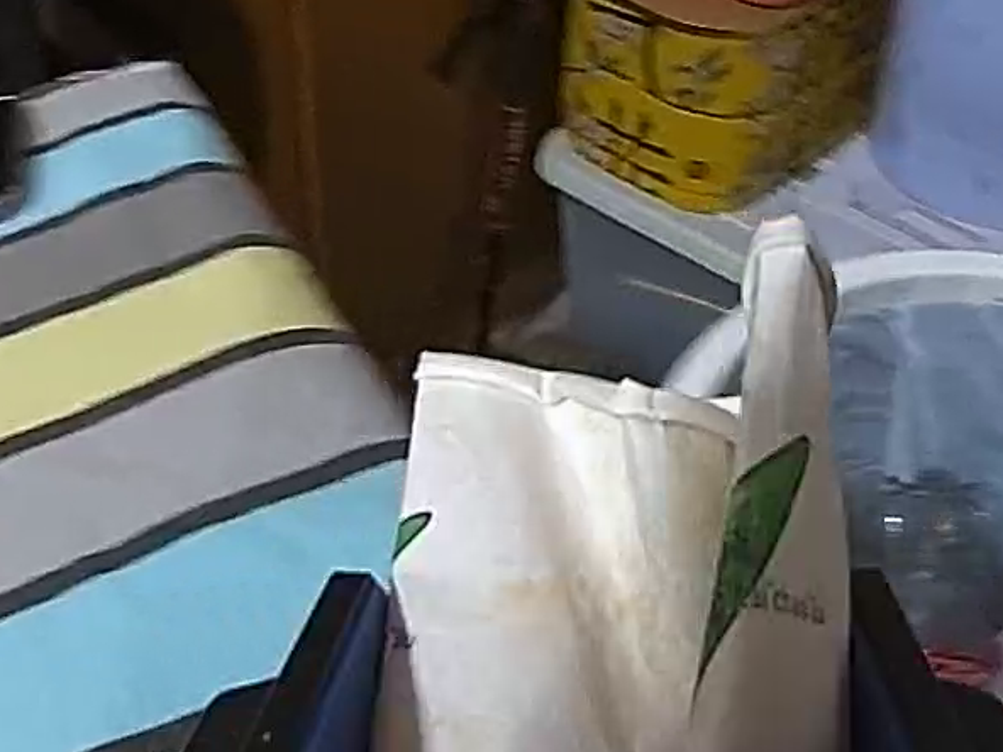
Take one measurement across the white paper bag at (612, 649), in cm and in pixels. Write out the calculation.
Physical size ≈ 4.4 cm
Opposite edges: (397, 647), (845, 652)
Apparent size = sqrt((845 - 397)^2 + (652 - 647)^2) = 448 px
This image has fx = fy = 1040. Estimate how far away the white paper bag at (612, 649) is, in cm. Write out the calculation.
Depth = focal length * physical size / apparent size = 1040 * 4.4 / 448 = 10.2 cm
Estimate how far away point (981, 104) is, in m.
0.68
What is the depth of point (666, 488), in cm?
10.1
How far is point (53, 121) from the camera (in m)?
0.37
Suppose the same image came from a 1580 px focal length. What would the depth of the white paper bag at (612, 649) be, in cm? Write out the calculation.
Depth = focal length * physical size / apparent size = 1580 * 4.4 / 448 = 15.5 cm
